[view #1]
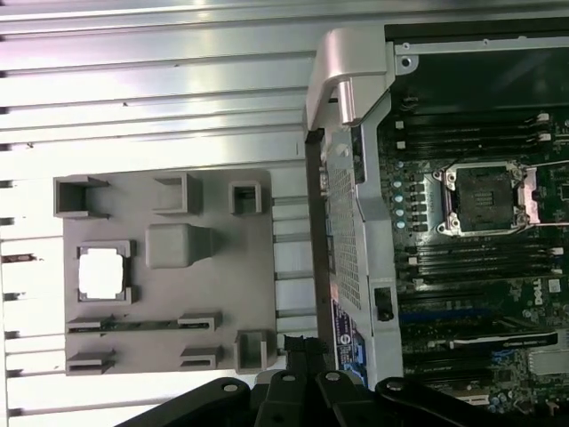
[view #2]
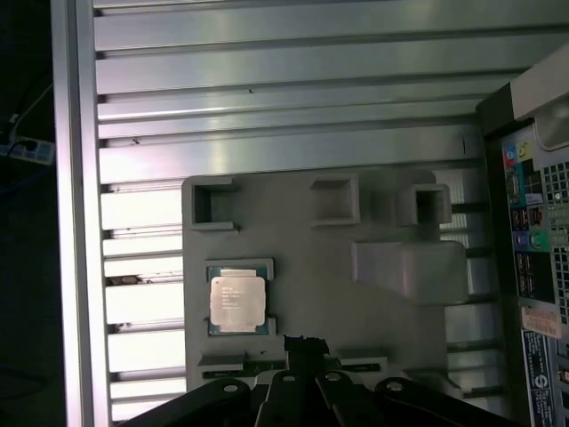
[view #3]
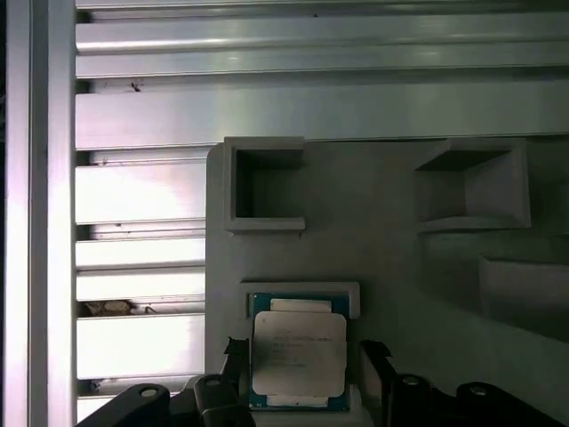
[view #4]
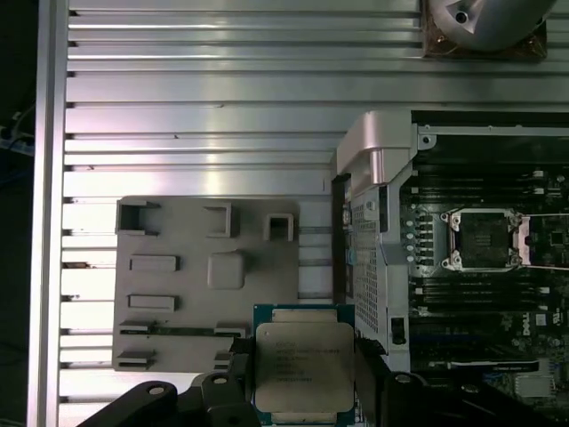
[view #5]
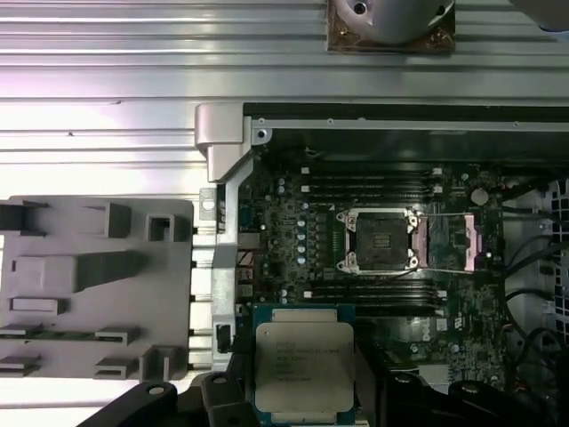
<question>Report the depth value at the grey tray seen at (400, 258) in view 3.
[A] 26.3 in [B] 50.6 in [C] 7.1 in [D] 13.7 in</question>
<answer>C</answer>
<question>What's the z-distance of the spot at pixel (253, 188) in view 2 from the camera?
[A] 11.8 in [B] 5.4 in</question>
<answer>A</answer>
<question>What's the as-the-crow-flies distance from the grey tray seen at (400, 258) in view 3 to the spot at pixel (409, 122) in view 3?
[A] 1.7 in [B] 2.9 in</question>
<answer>B</answer>
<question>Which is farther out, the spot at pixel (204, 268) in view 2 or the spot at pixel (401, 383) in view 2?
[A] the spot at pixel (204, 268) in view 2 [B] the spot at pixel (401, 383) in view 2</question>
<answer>A</answer>
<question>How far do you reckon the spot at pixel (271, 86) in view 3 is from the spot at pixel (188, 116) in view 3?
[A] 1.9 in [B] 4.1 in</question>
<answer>A</answer>
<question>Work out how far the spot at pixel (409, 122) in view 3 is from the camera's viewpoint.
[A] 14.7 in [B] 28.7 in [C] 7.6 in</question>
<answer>C</answer>
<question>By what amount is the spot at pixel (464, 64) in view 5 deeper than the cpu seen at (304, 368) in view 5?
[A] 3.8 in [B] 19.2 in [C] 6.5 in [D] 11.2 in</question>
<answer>D</answer>
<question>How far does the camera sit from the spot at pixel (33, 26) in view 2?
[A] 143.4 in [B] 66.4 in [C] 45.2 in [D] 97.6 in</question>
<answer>C</answer>
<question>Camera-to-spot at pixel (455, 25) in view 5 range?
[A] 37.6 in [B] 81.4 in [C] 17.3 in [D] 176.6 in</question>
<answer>C</answer>
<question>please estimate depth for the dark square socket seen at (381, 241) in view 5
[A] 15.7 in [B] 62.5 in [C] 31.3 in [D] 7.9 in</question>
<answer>A</answer>
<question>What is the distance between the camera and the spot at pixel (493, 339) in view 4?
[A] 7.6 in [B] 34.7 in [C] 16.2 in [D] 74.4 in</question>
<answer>C</answer>
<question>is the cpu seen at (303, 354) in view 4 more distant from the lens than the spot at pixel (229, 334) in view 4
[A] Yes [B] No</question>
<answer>B</answer>
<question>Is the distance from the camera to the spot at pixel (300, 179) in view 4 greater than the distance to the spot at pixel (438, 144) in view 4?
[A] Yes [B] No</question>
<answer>A</answer>
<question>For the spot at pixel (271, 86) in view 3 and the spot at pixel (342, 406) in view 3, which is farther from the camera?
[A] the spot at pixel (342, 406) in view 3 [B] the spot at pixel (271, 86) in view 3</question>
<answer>B</answer>
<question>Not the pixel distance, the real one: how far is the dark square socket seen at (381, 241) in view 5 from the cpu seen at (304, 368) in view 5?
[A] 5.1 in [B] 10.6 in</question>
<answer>B</answer>
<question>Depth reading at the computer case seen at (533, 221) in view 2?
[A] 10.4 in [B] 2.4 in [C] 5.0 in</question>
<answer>A</answer>
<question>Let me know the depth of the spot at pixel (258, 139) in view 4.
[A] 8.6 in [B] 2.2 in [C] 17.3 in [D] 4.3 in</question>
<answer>C</answer>
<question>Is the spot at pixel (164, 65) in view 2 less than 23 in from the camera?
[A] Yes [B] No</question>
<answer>A</answer>
